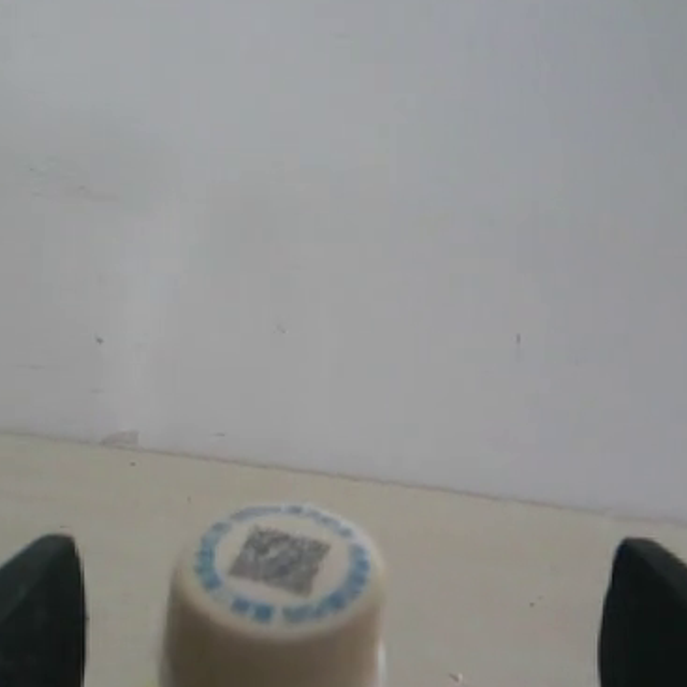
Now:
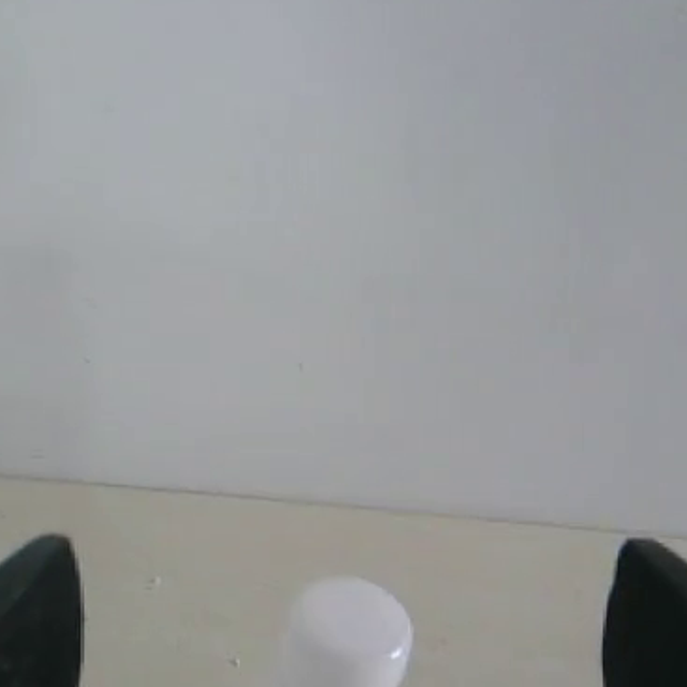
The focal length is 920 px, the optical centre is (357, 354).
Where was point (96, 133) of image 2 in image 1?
[307, 62]
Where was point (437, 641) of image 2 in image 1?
out of view
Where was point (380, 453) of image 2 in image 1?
[605, 446]
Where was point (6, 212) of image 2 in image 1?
[205, 155]
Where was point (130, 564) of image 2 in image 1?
hidden
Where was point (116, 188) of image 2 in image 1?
[325, 126]
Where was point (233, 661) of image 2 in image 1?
[448, 674]
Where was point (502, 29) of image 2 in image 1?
out of view
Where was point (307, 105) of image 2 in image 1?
[550, 21]
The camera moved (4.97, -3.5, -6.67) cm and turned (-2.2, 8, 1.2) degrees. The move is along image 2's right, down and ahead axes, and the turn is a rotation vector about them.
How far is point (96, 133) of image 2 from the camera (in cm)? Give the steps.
Same point in image 1: (307, 62)
Lens distortion: small
With the camera's turn undone = (307, 62) rotated by (2.2, -8, -1.2) degrees = (168, 19)
Disparity in y = 19 - 133 = -114 px
Pixels from centre = 19 - 354 = -335 px
Depth = (focal length * move down - pixels from centre * move ahead) / disparity = (920 * (-3.5) - (-335) * (-6.67)) / (-114) = (-3220 - 2234.45) / (-114) = -5454.45 / (-114) = 47.8 cm
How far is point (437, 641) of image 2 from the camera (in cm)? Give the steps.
Same point in image 1: out of view, so can't triangulate
Depth: about 51.9 cm
